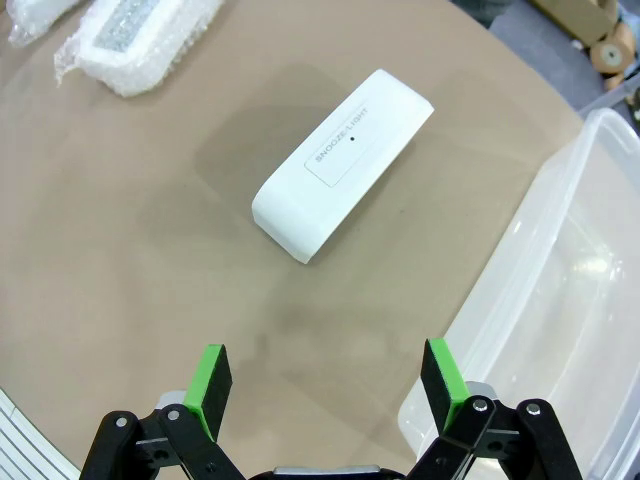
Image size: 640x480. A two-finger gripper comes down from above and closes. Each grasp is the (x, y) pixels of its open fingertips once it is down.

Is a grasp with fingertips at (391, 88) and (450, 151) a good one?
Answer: No

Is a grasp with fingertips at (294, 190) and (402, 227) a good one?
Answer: No

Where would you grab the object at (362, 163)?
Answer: [[303, 131], [382, 196]]

